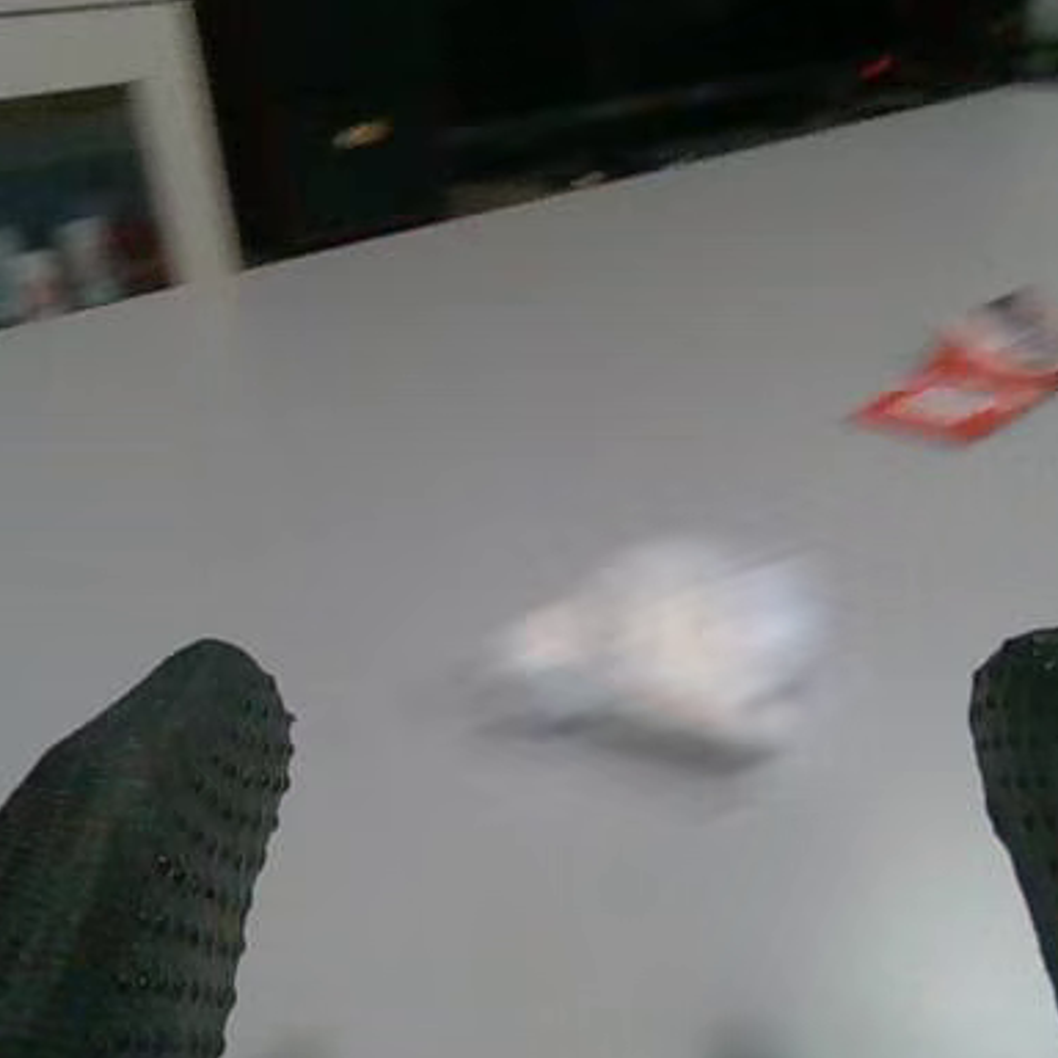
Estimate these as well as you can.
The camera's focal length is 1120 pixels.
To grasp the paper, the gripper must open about 4.8 cm.
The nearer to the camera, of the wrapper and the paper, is the paper.
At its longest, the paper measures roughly 7.3 cm.
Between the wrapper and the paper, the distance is 27.2 cm.
